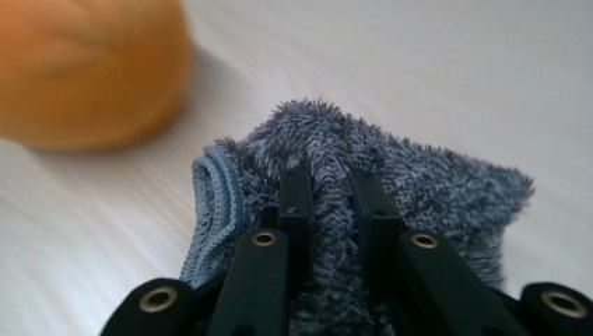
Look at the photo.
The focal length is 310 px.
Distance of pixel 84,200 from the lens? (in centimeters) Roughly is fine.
16 cm
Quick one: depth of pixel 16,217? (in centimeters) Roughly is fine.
15 cm
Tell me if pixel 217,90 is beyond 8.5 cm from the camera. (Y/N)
Y
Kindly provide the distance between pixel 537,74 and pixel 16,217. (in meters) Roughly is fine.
0.33 m
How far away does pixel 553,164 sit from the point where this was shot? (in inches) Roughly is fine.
7 in
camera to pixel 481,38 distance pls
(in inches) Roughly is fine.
10 in
